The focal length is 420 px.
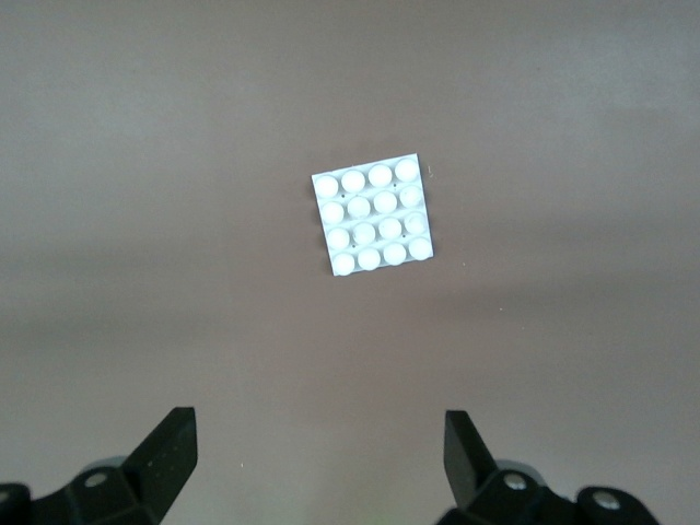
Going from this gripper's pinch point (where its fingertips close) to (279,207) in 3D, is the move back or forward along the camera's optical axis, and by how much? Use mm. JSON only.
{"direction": "forward", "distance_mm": 360}

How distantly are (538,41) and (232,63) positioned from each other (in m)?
0.35

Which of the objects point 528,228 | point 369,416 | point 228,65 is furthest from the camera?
point 369,416

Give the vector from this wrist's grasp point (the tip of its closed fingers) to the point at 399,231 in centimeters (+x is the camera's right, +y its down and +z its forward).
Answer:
(6.8, -10.0, 35.0)

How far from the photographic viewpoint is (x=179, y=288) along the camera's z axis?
0.55 m

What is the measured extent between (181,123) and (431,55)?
303 mm

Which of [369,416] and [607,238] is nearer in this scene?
[607,238]

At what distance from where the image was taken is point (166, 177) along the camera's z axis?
1.689 ft

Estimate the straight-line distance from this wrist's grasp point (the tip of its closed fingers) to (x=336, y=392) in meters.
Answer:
0.43

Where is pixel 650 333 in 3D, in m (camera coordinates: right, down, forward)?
(0.393, 0.091, 0.553)

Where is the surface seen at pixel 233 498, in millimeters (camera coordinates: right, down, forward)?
(-176, 344, 618)

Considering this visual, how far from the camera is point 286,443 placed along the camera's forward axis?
1.955 feet

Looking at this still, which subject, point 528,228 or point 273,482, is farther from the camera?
point 273,482

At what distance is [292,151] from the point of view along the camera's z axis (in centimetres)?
50.8

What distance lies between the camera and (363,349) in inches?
22.24

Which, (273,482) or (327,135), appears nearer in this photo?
(327,135)

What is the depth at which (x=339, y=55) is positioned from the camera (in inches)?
18.92

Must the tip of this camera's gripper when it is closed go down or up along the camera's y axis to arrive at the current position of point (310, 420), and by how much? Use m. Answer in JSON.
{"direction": "down", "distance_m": 0.158}

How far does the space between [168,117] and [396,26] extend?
0.28 meters

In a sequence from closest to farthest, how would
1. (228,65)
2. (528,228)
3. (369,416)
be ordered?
(228,65), (528,228), (369,416)

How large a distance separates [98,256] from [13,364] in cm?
20.7

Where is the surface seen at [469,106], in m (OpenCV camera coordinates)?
(0.137, -0.184, 0.493)

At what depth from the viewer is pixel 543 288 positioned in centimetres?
54.2

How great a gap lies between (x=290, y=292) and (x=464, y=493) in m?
0.44

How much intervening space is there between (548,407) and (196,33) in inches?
25.49

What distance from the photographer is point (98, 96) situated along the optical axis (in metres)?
0.49

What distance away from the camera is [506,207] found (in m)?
0.52
